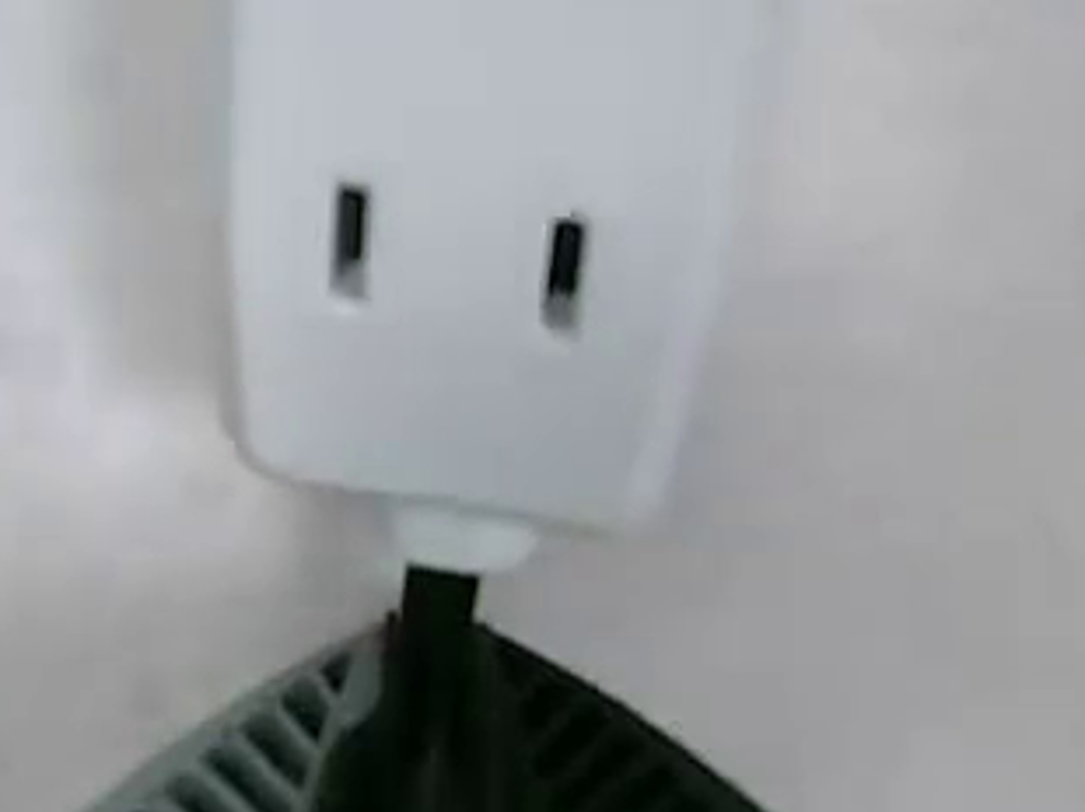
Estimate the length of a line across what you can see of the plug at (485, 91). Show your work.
True size ~ 2.8 cm
Opposite edges: (234, 71), (747, 113)
Size in the image = sqrt((747 - 234)**2 + (113 - 71)**2) = 515 px
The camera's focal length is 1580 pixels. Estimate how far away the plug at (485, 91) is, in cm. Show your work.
Depth = focal length * true size / size in the image = 1580 * 2.8 / 515 = 8.6 cm
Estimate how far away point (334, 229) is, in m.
0.092
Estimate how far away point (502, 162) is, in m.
0.089
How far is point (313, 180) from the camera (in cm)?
9.1
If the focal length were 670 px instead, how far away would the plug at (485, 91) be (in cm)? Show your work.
Depth = focal length * true size / size in the image = 670 * 2.8 / 515 = 3.6 cm
